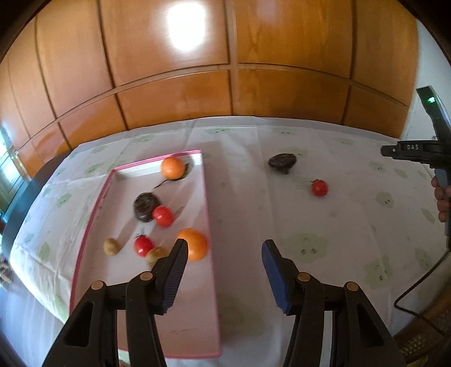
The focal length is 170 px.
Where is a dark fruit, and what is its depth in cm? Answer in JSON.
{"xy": [282, 162], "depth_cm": 27.5}
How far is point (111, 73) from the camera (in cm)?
36.0
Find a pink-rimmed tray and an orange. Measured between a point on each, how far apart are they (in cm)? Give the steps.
Pink-rimmed tray: pixel (188, 330), depth ≈ 13.5 cm
Orange: pixel (198, 245), depth ≈ 17.3 cm
Difference across the image ≈ 8.7 cm
Depth difference = 17.3 - 13.5 = 3.8 cm
Distance = √(difference across the image² + depth difference²) = √(8.7² + 3.8²) = 9.5 cm
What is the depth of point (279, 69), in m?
0.372
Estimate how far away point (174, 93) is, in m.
0.435
